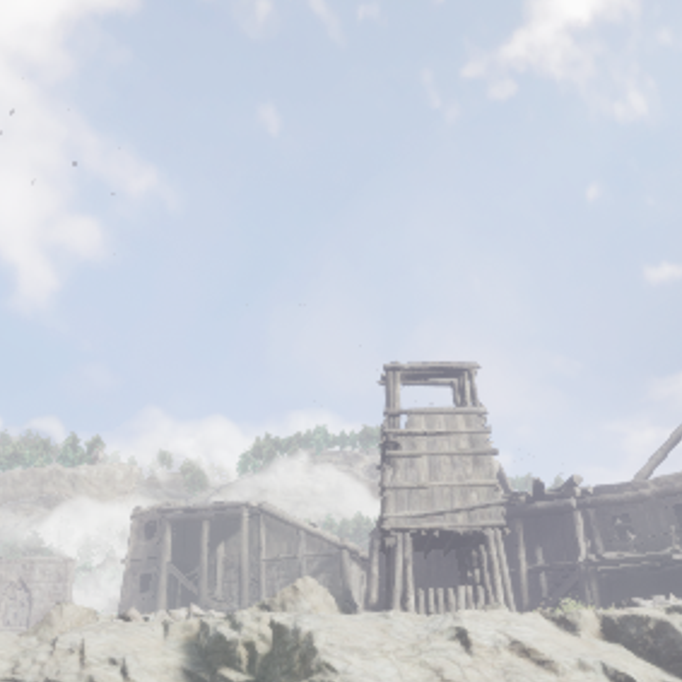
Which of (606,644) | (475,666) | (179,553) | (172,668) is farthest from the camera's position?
(179,553)

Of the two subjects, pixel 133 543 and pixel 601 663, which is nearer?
pixel 601 663

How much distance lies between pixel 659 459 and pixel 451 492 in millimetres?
13514

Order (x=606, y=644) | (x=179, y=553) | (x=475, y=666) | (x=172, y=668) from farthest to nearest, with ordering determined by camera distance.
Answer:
1. (x=179, y=553)
2. (x=606, y=644)
3. (x=172, y=668)
4. (x=475, y=666)

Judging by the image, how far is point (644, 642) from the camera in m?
16.6

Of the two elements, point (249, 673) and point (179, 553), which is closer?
point (249, 673)

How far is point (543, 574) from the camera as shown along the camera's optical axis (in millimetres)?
30052

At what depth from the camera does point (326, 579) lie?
138 ft

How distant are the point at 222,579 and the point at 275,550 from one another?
3328mm

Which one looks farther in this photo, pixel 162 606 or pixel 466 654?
pixel 162 606

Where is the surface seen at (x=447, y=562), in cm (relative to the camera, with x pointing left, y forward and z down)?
(-460, 3243, 962)

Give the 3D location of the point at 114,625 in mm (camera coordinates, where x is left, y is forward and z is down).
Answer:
(4837, 17272, 6319)

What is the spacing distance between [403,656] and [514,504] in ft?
56.1

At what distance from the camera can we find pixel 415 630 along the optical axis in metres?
15.7

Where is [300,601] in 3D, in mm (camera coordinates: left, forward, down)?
(1014, 21151, 7224)

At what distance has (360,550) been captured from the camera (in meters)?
42.2

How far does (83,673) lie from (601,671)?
1009 centimetres

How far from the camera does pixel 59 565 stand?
53.1m

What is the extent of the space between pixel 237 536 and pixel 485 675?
3185 cm

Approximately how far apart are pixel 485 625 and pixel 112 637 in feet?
25.5

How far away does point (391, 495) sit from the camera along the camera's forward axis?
78.5ft

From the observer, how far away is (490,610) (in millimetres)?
17010

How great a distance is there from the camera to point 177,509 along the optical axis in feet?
143
